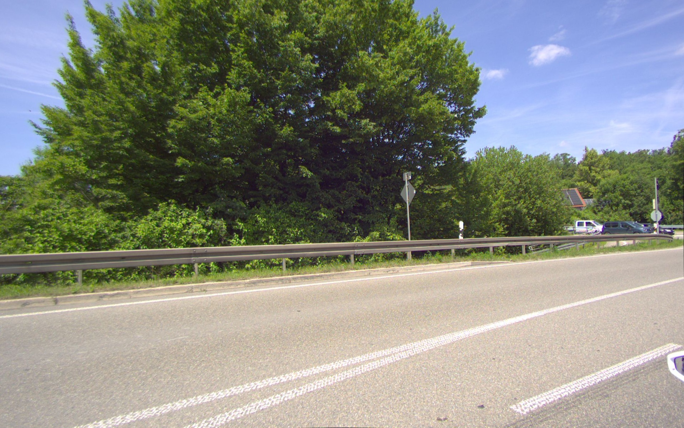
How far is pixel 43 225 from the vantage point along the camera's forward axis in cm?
835

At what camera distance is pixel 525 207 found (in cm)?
2525

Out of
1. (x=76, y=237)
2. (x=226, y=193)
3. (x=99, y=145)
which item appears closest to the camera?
(x=76, y=237)

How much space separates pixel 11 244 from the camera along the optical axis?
7.07 m

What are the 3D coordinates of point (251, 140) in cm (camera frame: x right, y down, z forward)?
(-313, -246, 1183)

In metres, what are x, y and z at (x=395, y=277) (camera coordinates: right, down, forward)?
(1.18, 1.36, 8.13)

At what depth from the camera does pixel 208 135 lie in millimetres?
11531

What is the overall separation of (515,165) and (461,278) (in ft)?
69.8

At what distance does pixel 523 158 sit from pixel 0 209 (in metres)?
29.3

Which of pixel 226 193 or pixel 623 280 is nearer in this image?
pixel 623 280

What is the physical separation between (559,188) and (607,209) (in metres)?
43.9

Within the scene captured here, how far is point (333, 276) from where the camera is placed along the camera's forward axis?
822 centimetres

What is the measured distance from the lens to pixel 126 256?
6.51 metres

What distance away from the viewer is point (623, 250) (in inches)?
599

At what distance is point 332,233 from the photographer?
12.1 metres

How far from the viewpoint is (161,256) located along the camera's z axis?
6.87 meters

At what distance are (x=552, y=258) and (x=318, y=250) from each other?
8.76 metres

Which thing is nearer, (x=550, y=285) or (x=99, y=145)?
(x=550, y=285)

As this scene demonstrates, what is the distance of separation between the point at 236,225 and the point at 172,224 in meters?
1.75

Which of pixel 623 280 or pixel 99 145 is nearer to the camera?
pixel 623 280

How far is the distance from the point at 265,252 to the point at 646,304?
24.0ft

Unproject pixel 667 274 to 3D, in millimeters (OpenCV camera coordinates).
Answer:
(8530, 1461, 9282)

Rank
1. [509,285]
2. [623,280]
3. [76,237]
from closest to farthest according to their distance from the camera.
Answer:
[509,285], [623,280], [76,237]
